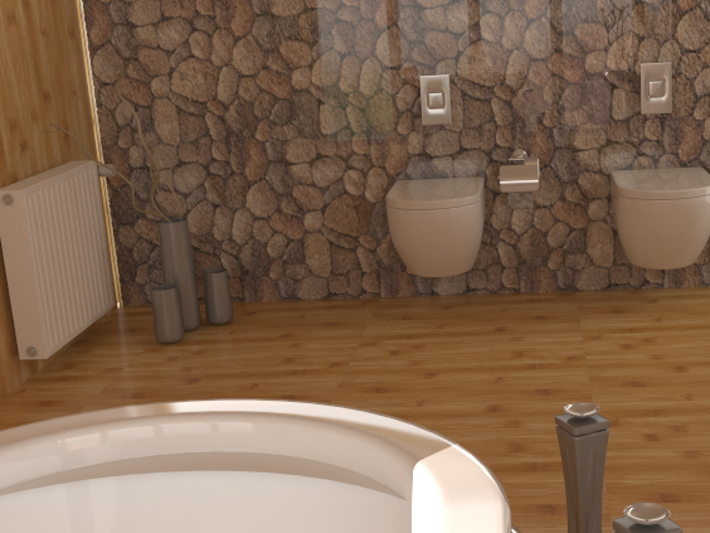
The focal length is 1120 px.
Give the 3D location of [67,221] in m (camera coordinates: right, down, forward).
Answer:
(-1.06, -0.17, 4.18)

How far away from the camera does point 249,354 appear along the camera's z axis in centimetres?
417

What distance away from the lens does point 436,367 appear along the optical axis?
386 centimetres

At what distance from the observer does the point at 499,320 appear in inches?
171

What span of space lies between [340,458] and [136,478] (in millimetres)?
312

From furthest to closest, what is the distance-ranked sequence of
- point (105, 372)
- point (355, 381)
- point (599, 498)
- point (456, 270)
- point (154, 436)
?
point (456, 270)
point (105, 372)
point (355, 381)
point (599, 498)
point (154, 436)

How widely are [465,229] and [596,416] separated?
215cm

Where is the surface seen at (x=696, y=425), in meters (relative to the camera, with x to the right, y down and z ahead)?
(0.99, 0.46, 3.18)

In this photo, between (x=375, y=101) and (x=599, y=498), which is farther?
(x=375, y=101)

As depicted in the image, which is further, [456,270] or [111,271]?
[111,271]

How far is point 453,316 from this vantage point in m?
4.45

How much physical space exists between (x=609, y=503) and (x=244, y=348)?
6.09ft

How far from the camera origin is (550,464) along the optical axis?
300 cm

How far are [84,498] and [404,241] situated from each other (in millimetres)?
2757

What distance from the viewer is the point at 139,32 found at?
4668 mm

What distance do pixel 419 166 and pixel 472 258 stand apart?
49cm

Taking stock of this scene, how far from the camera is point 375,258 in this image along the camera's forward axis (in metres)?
4.75

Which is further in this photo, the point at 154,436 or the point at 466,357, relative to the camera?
the point at 466,357

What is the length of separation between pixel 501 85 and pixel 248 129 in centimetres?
107

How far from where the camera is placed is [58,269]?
13.4 ft

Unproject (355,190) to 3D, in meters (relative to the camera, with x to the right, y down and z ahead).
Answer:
(0.00, -0.32, 4.69)

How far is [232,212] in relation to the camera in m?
4.79

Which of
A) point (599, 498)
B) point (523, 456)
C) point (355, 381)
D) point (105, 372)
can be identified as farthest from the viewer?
point (105, 372)
